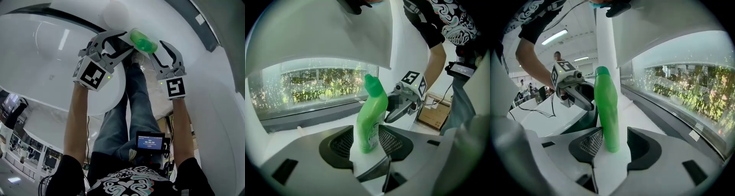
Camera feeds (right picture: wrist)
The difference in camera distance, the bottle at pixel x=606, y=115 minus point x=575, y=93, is -40 mm.
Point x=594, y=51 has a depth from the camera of 4353 mm.
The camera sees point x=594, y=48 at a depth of 3849 mm.
